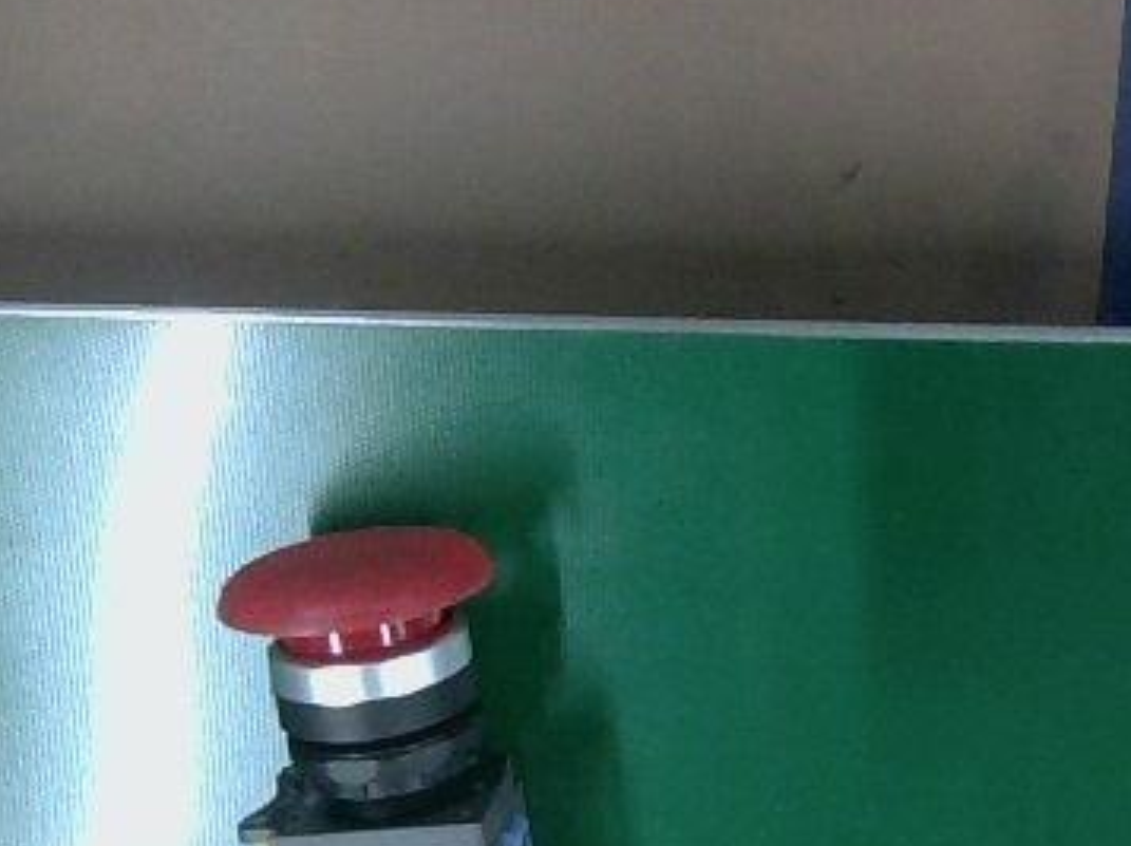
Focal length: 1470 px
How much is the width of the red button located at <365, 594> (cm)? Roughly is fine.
2 cm
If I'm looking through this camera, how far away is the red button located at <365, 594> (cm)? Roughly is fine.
21 cm
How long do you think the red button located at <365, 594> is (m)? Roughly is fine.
0.04 m
